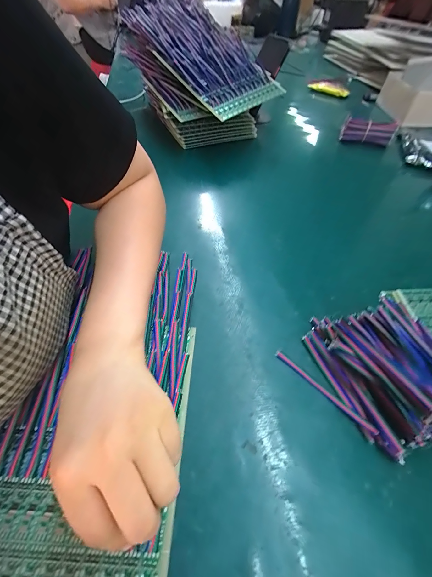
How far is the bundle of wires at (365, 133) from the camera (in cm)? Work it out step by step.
Edge pixels: (341, 128), (394, 135)
True span: about 11.2 cm
Apparent span = sqrt((394 - 341)^2 + (135 - 128)^2) = 53 px
Focal length: about 250 px
Depth = focal length * true span / apparent span = 250 * 11.2 / 53 = 52.8 cm
